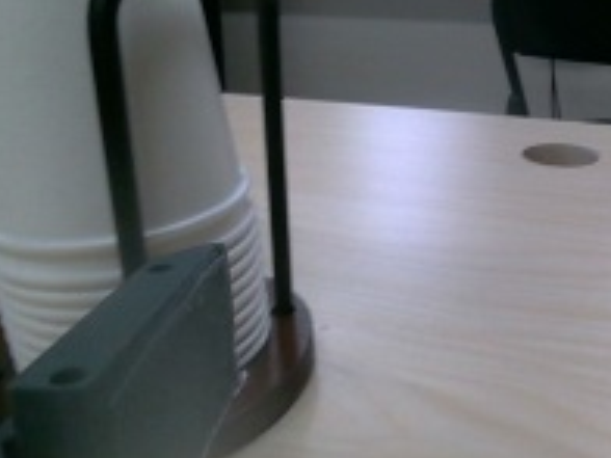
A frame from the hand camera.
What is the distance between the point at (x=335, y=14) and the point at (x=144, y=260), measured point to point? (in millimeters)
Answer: Around 1586 millimeters.
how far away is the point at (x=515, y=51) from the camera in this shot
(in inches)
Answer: Around 40.2 inches.
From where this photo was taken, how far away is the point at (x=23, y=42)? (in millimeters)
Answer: Around 171 millimeters.
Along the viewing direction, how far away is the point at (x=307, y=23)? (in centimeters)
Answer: Around 172.4 centimeters.
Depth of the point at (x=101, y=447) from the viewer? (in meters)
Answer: Around 0.070 meters.
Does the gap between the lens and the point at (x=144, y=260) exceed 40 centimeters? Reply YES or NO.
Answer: NO.
